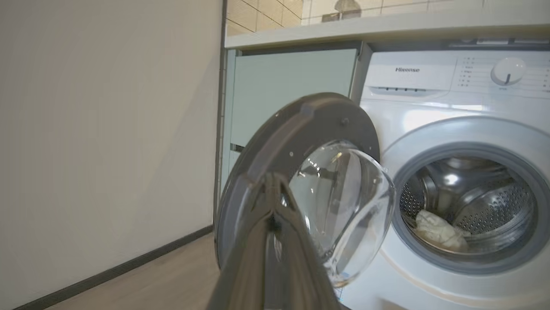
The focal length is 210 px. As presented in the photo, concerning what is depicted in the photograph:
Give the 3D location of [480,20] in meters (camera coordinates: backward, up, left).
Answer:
(-0.401, 0.267, -0.419)

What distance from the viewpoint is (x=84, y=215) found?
70.3 cm

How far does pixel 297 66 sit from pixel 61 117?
0.763 metres

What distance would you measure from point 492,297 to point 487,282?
37mm

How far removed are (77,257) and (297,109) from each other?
3.029ft

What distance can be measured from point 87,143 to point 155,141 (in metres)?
0.216

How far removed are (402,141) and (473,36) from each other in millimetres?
274

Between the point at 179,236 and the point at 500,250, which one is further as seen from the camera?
the point at 179,236

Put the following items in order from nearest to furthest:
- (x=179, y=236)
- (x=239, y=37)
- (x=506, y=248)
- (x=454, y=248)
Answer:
(x=506, y=248) < (x=454, y=248) < (x=239, y=37) < (x=179, y=236)

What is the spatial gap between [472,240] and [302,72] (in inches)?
28.50

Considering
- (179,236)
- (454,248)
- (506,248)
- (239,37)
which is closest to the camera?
(506,248)

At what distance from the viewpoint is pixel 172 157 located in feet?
2.970

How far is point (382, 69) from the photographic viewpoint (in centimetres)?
56.1

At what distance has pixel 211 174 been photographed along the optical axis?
1062mm

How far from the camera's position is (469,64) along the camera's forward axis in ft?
1.484

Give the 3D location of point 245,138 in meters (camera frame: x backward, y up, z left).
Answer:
(-0.897, 0.050, 0.123)

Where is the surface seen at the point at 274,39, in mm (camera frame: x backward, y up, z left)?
(-699, 370, 0)

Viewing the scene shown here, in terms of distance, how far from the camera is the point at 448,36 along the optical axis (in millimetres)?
466

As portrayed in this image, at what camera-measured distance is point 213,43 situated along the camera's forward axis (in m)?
0.891

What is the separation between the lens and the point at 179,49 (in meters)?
0.814

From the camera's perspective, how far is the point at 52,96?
598 mm

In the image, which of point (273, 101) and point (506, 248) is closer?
point (506, 248)
